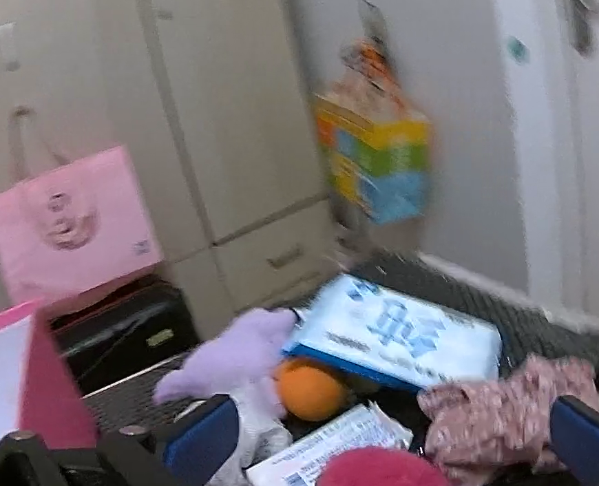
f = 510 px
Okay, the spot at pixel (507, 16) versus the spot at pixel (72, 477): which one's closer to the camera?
the spot at pixel (72, 477)

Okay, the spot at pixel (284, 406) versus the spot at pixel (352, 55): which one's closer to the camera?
the spot at pixel (284, 406)

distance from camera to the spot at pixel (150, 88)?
108.2 centimetres

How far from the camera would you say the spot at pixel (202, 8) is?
110.4 centimetres

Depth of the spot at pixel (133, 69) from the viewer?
105.5 centimetres

